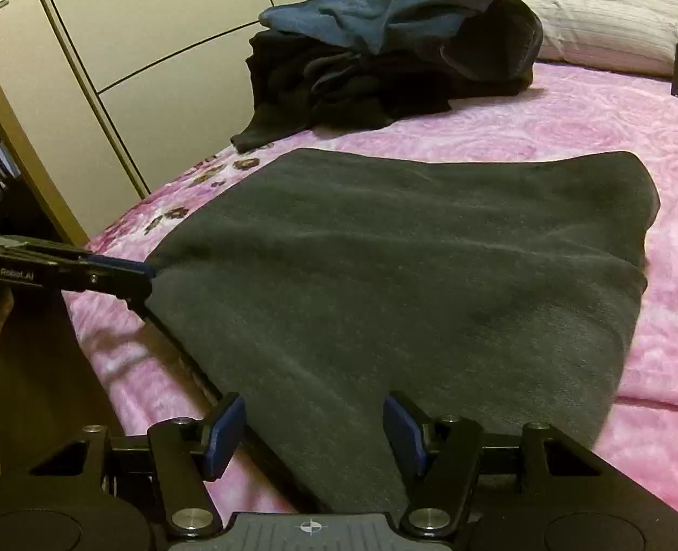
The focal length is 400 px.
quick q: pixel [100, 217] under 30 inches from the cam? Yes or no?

no

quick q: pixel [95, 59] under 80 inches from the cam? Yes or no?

yes

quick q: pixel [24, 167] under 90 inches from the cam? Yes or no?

yes

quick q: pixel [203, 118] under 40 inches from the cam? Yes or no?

no

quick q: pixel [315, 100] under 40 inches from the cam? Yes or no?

yes

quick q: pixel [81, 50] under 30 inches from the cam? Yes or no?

no

